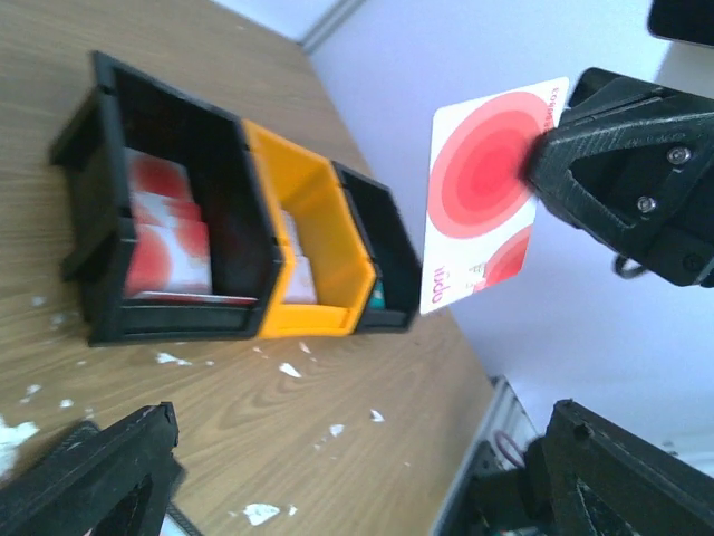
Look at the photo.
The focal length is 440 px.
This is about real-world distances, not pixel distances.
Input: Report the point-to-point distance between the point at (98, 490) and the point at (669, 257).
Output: Around 0.209 m
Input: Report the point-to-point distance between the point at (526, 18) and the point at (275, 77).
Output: Around 0.389 m
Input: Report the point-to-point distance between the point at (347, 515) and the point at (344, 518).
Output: Around 0.005 m
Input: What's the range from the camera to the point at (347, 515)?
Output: Around 0.359 m
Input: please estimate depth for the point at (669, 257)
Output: Around 0.181 m
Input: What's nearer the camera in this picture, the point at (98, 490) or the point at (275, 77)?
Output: The point at (98, 490)
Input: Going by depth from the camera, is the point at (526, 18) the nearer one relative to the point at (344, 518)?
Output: No
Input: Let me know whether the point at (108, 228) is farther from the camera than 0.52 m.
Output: No
